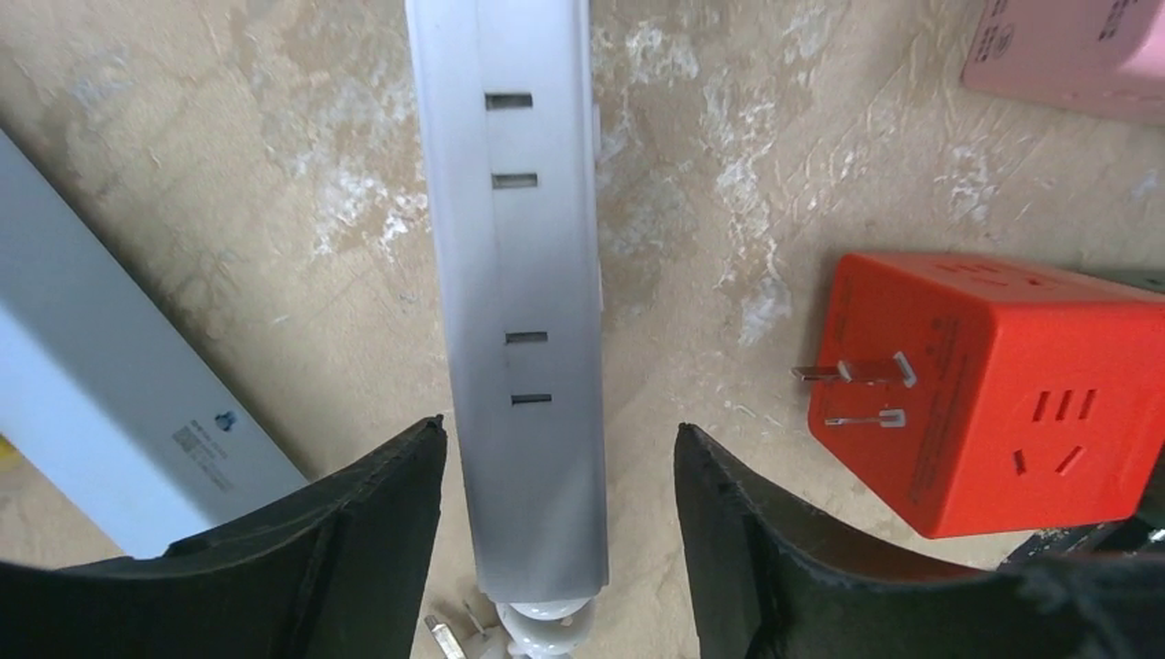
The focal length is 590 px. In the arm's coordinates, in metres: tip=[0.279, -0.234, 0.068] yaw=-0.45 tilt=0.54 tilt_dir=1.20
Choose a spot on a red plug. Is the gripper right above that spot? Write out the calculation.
Red plug: at (988, 404)
Where the gripper would land: (560, 431)
Gap right in the image ≈ 0.095 m
Gap up in the image ≈ 0.016 m
Image right, in the arm's axes = (cos(yaw), sin(yaw)) = (cos(-0.45), sin(-0.45)) = (0.900, -0.435)
Image up, in the arm's axes = (-sin(yaw), cos(yaw)) = (0.435, 0.900)
Move = gap right × image right + gap up × image up = 0.095 × (0.900, -0.435) + 0.016 × (0.435, 0.900) = (0.092, -0.027) m
New position = tip + move = (0.279, -0.234) + (0.092, -0.027) = (0.371, -0.261) m
Length of the move = √(0.092² + (-0.027)²) = 0.096 m
Lined up (within 0.02 m)? 0.096 ≥ 0.02, so no
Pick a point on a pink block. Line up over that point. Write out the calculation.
Pink block: at (1065, 54)
Where the gripper would land: (560, 431)
Gap right in the image ≈ 0.113 m
Gap up in the image ≈ 0.089 m
Image right, in the arm's axes = (cos(yaw), sin(yaw)) = (cos(-0.45), sin(-0.45)) = (0.900, -0.435)
Image up, in the arm's axes = (-sin(yaw), cos(yaw)) = (0.435, 0.900)
Move = gap right × image right + gap up × image up = 0.113 × (0.900, -0.435) + 0.089 × (0.435, 0.900) = (0.140, 0.031) m
New position = tip + move = (0.279, -0.234) + (0.140, 0.031) = (0.419, -0.203) m
Length of the move = √(0.140² + 0.031²) = 0.143 m
Lined up before the move (within 0.02 m)? 0.143 ≥ 0.02, so no
